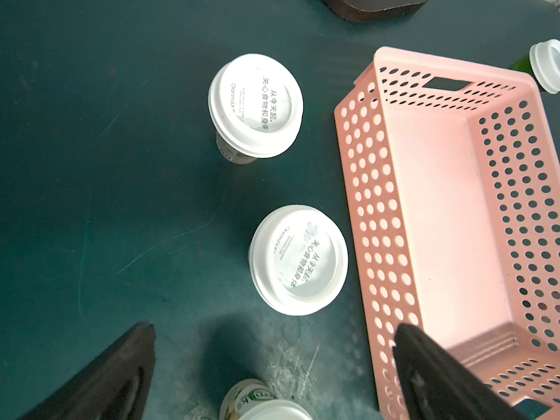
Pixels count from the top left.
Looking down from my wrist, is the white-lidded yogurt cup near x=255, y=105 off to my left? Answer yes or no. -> yes
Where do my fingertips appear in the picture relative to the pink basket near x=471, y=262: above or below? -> below
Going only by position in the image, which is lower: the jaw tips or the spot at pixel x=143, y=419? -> the spot at pixel x=143, y=419
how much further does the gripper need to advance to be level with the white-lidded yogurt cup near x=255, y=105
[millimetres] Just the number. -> 137
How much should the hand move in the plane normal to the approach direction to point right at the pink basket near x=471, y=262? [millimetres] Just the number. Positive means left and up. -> -256, -130
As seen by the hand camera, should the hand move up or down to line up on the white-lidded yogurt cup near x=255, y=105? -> up
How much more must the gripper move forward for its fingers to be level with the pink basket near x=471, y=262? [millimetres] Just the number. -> 192
